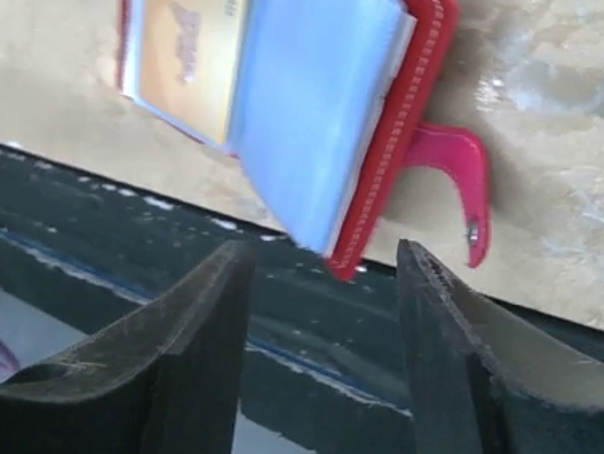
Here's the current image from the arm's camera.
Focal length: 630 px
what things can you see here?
gripper fingers, an open red and blue item with a gold panel, a red strap or tab, a worn surface

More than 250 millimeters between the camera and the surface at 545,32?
No

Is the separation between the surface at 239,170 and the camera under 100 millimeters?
No

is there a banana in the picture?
no, there's no banana in view.

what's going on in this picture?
a dark two-fingered gripper is reaching toward an open red item with a light blue inside and a gold panel, lying on a worn beige surface with a dark edge.

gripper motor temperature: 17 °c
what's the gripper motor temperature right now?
the gripper motor is at 17 °c.

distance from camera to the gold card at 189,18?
Roughly 245 millimeters from the viewpoint.

